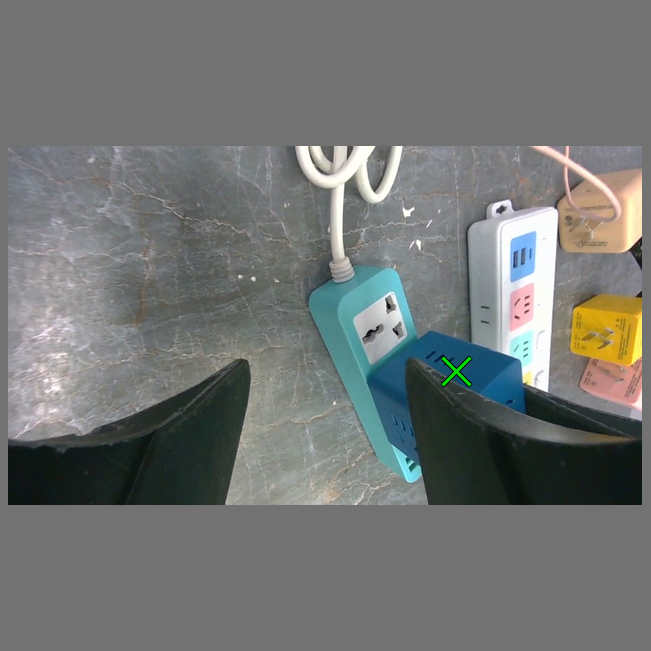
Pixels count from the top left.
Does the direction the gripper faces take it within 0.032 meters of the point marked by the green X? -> no
